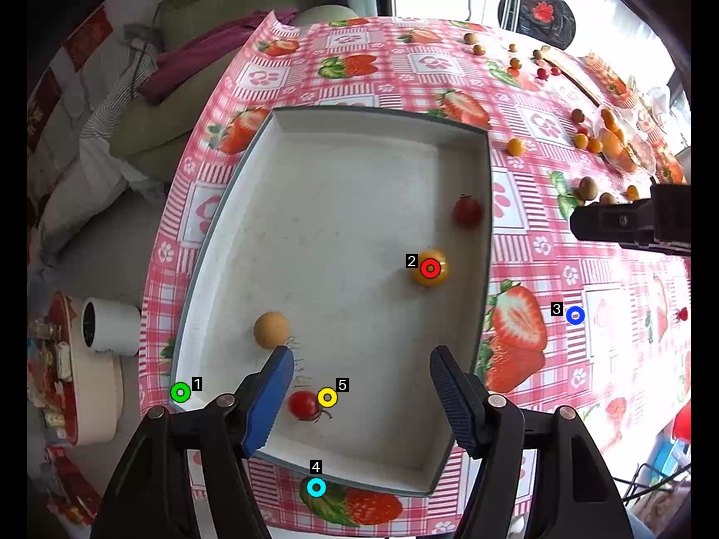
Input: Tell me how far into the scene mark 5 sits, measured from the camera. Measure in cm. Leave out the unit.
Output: 17.4
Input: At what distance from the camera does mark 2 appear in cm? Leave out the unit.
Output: 17.4
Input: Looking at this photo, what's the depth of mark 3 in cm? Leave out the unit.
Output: 17.0
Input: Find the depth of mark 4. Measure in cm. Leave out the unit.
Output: 16.0
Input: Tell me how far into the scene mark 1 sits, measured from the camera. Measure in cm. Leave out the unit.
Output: 16.0
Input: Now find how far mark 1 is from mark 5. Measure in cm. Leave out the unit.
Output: 12.7
